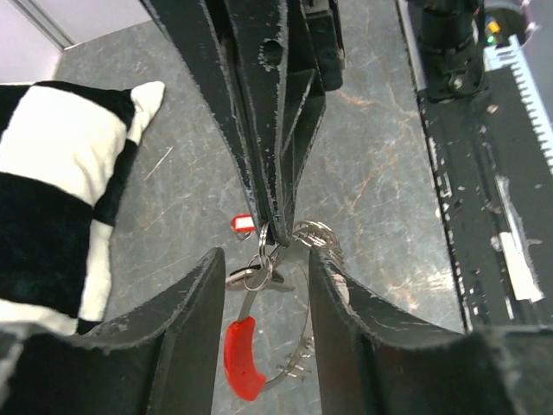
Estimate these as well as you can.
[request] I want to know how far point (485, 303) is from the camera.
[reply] about 370 millimeters
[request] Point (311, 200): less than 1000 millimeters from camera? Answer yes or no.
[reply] yes
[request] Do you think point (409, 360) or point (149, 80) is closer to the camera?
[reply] point (409, 360)
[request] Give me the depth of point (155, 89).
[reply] about 646 millimeters
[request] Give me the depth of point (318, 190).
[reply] about 481 millimeters
